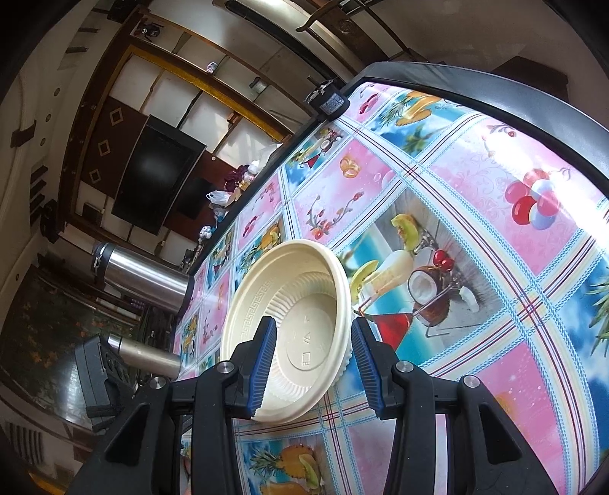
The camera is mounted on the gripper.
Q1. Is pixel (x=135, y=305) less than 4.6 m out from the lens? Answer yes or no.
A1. yes

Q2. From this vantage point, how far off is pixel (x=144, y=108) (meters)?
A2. 1.44 m

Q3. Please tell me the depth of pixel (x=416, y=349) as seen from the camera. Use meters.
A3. 0.13 m

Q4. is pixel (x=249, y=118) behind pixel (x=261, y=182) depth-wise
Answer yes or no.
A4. yes

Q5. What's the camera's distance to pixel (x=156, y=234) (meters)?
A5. 2.32 m

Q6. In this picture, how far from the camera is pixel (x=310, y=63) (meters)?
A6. 1.30 m

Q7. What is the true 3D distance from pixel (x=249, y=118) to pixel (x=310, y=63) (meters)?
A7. 0.76 m

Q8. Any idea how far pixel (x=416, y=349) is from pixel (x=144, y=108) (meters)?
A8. 2.60 m

